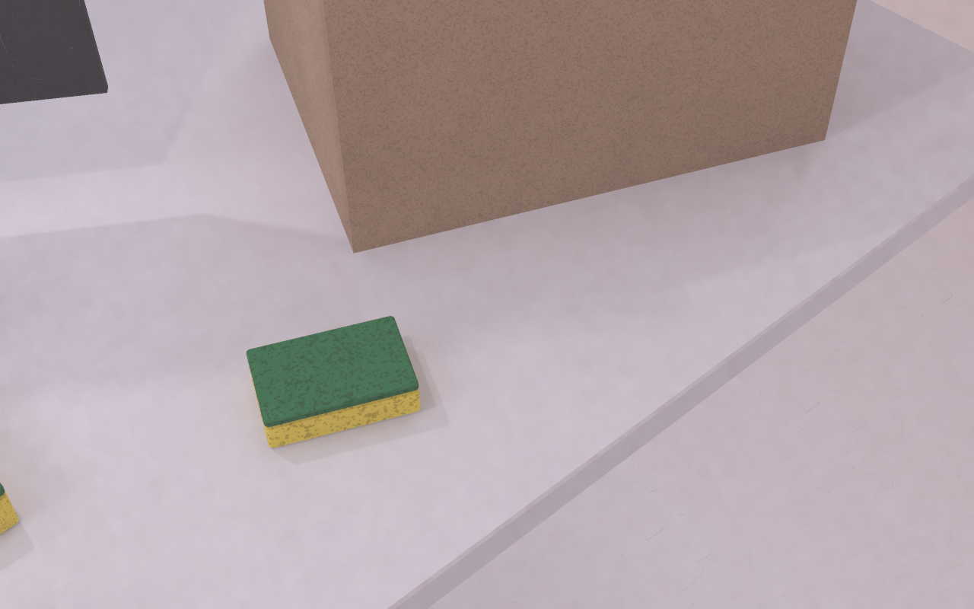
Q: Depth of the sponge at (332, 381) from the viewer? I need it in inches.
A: ~32.5 inches.
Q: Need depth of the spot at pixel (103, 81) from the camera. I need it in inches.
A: ~35.5 inches.
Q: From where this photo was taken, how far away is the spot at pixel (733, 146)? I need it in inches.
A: ~39.7 inches.
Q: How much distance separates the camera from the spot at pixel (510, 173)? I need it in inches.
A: ~37.3 inches.
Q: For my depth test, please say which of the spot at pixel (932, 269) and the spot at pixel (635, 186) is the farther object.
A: The spot at pixel (932, 269).
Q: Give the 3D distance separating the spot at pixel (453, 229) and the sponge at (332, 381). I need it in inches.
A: ~7.6 inches.
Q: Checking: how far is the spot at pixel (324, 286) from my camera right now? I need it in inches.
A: ~36.5 inches.
